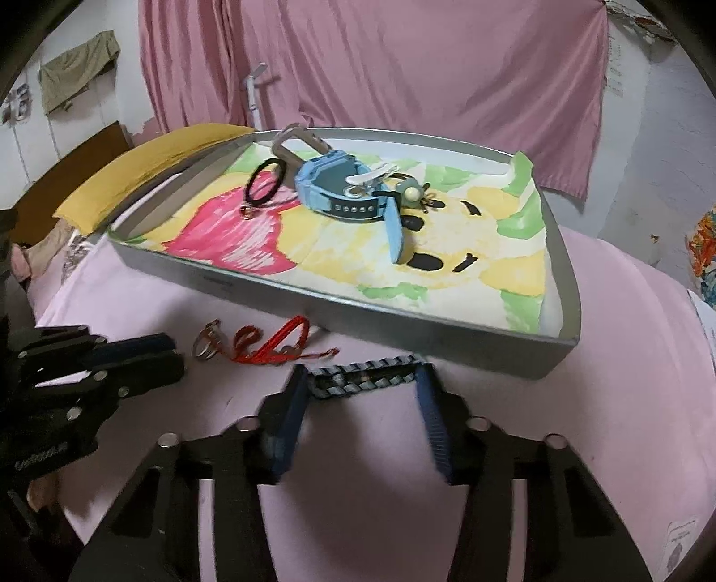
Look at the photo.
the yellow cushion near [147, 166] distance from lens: 46.1 cm
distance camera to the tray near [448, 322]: 10.4 cm
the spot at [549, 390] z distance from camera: 11.6 cm
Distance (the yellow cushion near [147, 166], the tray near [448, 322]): 74.7 cm
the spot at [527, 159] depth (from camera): 20.3 cm
